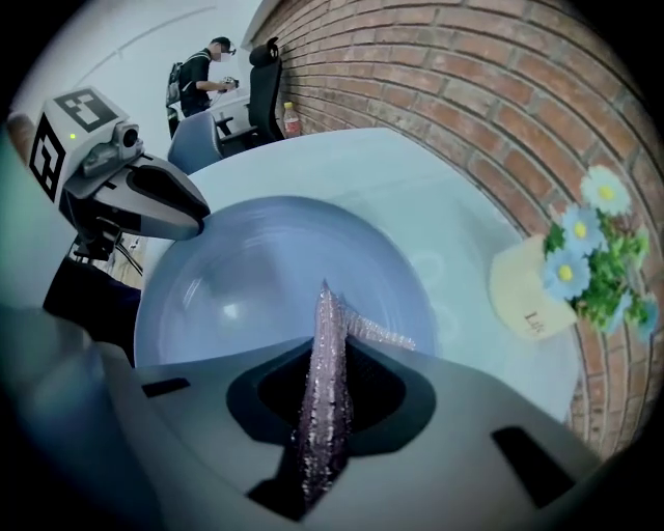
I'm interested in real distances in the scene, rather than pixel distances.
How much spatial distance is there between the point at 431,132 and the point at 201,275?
1.645ft

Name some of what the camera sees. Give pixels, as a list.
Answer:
- person (202, 67)
- scrubber (328, 348)

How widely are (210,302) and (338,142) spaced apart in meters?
0.352

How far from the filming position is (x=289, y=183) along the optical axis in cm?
20.9

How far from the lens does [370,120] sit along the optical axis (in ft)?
1.314

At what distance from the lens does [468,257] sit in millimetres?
160

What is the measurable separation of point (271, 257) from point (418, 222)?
176 mm

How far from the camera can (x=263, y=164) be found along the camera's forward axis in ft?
0.776

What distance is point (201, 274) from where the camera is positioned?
0.130 metres

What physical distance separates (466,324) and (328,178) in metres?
0.248

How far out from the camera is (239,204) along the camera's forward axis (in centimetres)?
13.8

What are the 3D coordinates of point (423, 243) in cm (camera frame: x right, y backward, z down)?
(10.2, -16.6, -2.1)

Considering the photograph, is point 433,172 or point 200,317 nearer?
point 200,317

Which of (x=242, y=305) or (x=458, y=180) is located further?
(x=458, y=180)

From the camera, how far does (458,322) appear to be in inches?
4.92

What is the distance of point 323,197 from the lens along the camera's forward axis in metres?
0.194

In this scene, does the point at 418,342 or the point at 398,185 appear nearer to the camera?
the point at 418,342

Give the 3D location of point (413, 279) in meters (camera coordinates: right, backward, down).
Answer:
(0.059, -0.110, 0.013)
